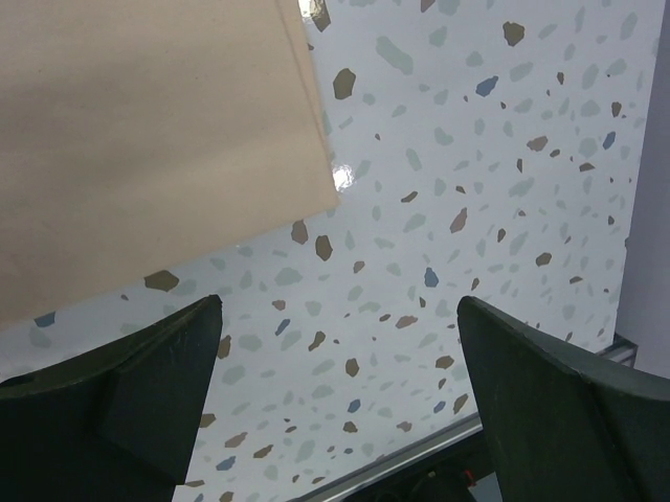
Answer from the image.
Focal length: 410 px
Checking: how far is the surface at (271,108) from my camera right now? Report lengths in cm.
24.9

dist the surface at (380,62) to the surface at (153,221)? Report lengths in cm.
17.5

Which one is more in the foreground, the surface at (380,62) or the surface at (342,370)?
surface at (380,62)

i need the depth for the surface at (165,236)
Report lengths in cm.
25.7

From the camera, how far is the surface at (589,43)? Report lengths in cm.
31.5

Between the surface at (586,194) and the surface at (153,221), which is nearer the lens?
surface at (153,221)

